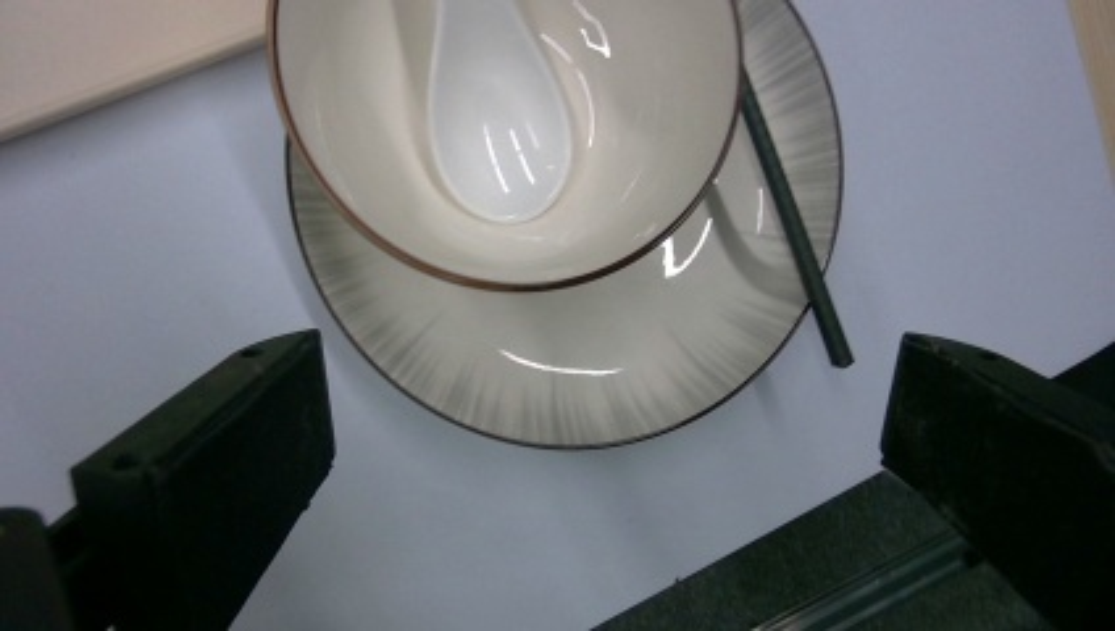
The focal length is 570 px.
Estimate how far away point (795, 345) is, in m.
0.231
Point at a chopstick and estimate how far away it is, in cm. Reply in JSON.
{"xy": [811, 272], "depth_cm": 19.3}
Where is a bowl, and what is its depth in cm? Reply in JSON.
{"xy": [640, 56], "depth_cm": 17.4}
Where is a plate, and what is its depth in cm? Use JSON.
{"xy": [590, 364], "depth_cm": 21.2}
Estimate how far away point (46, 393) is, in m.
0.192
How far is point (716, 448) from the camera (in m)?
0.229
